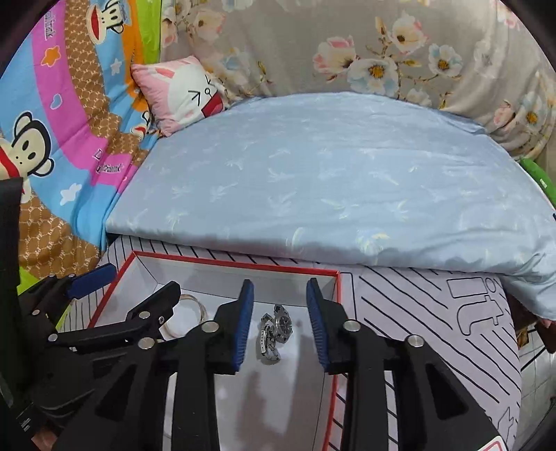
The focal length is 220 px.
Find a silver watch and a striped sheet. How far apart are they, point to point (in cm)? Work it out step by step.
Silver watch: pixel (276, 330), depth: about 18.5 cm
Striped sheet: pixel (434, 312), depth: about 17.9 cm
Difference in the image plane: about 17.3 cm
Depth difference = 18.5 - 17.9 = 0.6 cm
Total distance = sqrt(difference in the image plane^2 + depth difference^2) = sqrt(17.3^2 + 0.6^2) = 17.3 cm
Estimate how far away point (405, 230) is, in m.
0.229
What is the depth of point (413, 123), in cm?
55.2
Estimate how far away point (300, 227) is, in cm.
25.2
